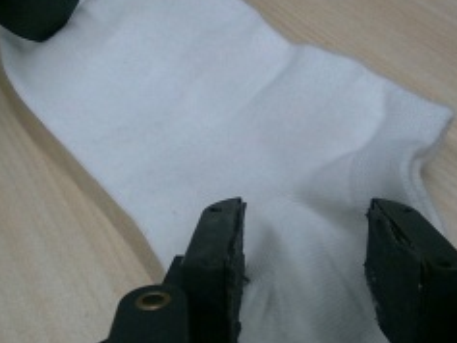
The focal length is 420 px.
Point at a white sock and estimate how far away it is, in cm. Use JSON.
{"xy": [205, 114], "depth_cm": 13.2}
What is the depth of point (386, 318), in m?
0.080
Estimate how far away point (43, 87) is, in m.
0.149
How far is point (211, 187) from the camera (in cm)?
11.4
